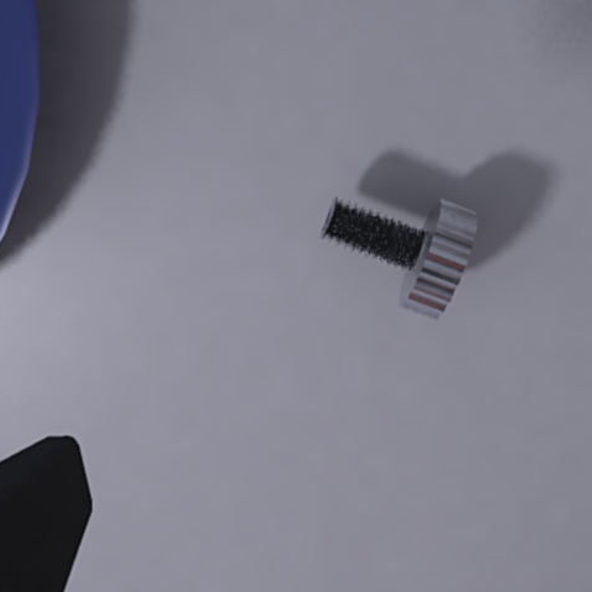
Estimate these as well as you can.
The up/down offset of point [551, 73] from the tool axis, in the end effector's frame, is 40 millimeters up.
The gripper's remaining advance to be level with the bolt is 85 millimeters.
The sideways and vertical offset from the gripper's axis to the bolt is 5 millimeters to the right and 2 millimeters up.
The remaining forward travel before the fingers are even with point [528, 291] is 102 millimeters.
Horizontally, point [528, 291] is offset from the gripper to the right.
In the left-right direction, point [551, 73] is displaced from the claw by 39 millimeters to the right.
